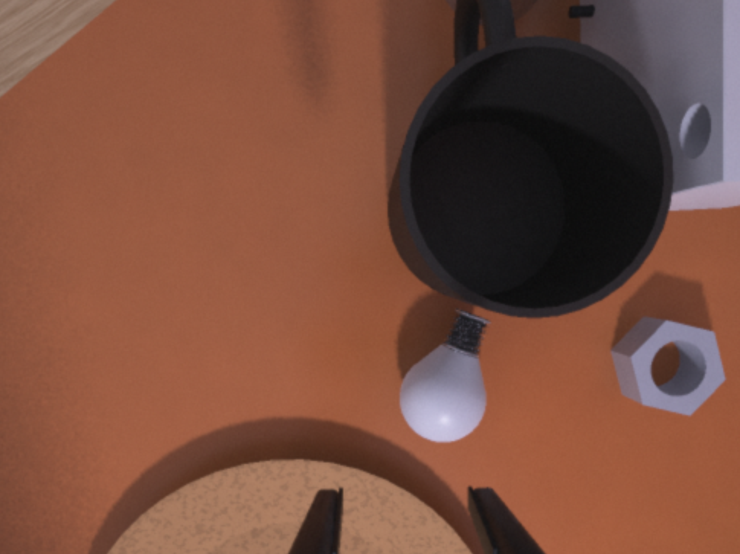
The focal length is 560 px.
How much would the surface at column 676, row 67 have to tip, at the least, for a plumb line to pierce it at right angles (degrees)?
90

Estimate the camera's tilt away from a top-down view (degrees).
1

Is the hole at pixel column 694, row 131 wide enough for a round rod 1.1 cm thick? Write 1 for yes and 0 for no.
1

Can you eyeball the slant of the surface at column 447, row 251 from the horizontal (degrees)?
0

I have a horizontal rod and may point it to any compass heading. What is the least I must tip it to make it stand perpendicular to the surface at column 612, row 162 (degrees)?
0

